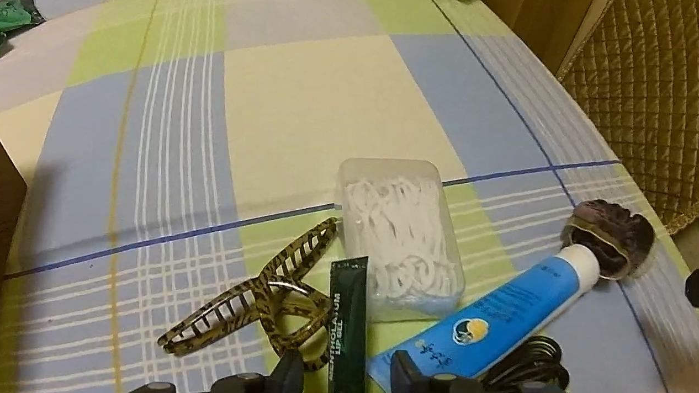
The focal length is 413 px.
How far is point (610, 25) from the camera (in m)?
0.563
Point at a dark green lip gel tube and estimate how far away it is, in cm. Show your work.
Position in the image: (348, 344)
Endpoints: (327, 354), (366, 354)
Apparent size = 366 - 327 = 39 px
Actual size ≈ 1.6 cm
Depth = focal length · actual size / apparent size = 413 · 1.6 / 39 = 16.9 cm
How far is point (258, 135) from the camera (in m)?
0.251
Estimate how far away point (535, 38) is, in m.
0.714
